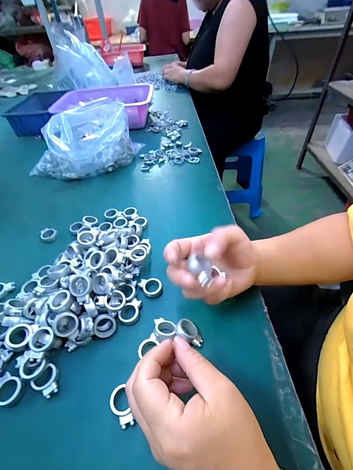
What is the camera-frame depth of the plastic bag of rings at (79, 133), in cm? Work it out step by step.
Opposite edges: (29, 175), (132, 141)
Real size parallel to the image plane ≈ 26.2 cm
Size in pixels = √((132 - 29)² + (175 - 141)²) = 108 px
Focal length ≈ 230 px
Depth = focal length × real size / size in pixels = 230 × 26.2 / 108 = 55.8 cm
